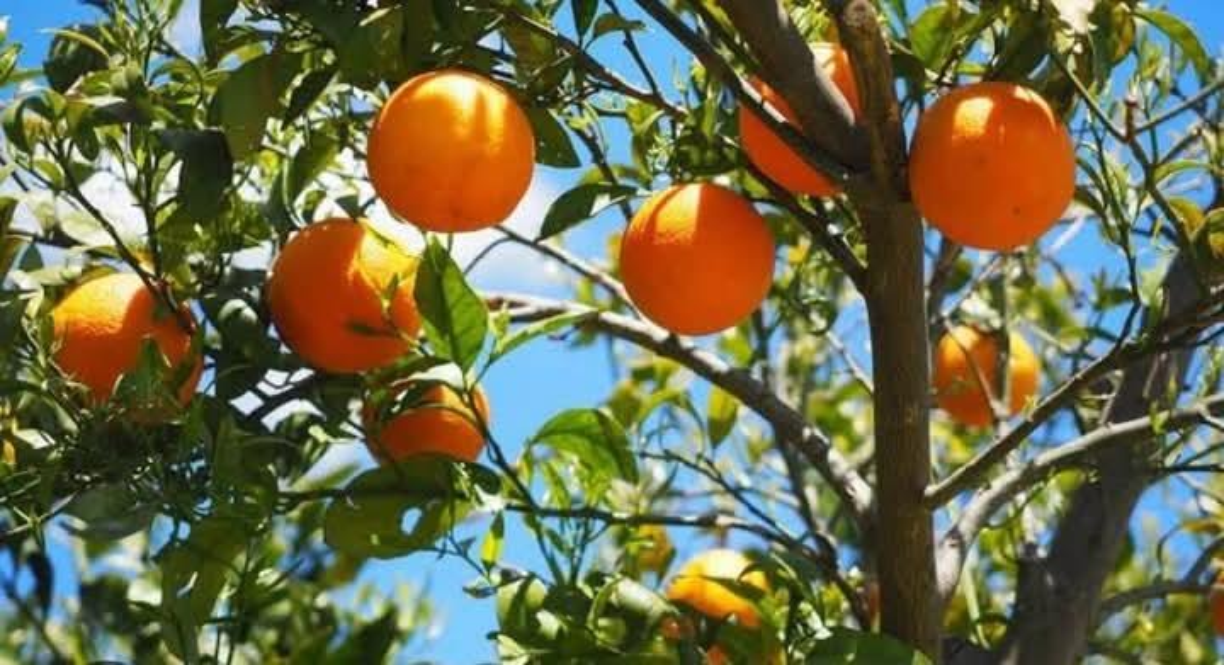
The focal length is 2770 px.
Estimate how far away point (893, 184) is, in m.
1.222
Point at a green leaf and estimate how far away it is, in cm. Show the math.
Location: (390, 507)
Endpoints: (323, 536), (458, 485)
Apparent size = sqrt((458 - 323)^2 + (536 - 485)^2) = 144 px
Real size ≈ 6.7 cm
Distance = focal length * real size / apparent size = 2770 * 6.7 / 144 = 128.9 cm
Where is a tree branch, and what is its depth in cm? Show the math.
Location: (723, 380)
Endpoints: (492, 295), (869, 488)
Apparent size = sqrt((869 - 492)^2 + (488 - 295)^2) = 424 px
Real size ≈ 23.0 cm
Distance = focal length * real size / apparent size = 2770 * 23.0 / 424 = 150.3 cm
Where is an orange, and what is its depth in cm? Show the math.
Location: (991, 165)
Endpoints: (942, 97), (1041, 233)
Apparent size = sqrt((1041 - 942)^2 + (233 - 97)^2) = 168 px
Real size ≈ 7.2 cm
Distance = focal length * real size / apparent size = 2770 * 7.2 / 168 = 118.7 cm
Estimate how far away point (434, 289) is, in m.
1.211
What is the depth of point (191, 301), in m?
1.381
